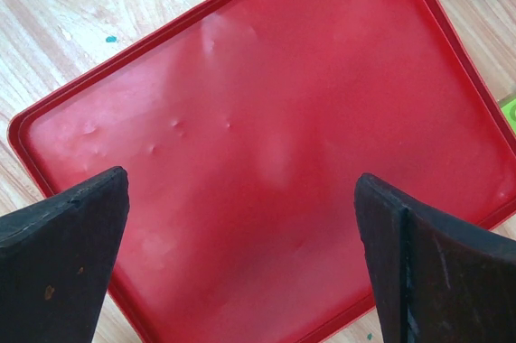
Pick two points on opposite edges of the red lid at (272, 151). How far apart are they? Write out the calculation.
Physical size ≈ 20.3 cm
Edge pixels: (188, 11), (369, 311)
Size in the image = √((369 - 188)² + (311 - 11)²) = 350 px
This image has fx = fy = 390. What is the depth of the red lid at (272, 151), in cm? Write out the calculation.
Depth = focal length × physical size / size in the image = 390 × 20.3 / 350 = 22.6 cm
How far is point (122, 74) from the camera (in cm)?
22.1
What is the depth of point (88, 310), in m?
0.114
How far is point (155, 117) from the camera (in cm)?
22.3
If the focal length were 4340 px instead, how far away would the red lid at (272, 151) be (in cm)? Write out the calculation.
Depth = focal length × physical size / size in the image = 4340 × 20.3 / 350 = 251.7 cm
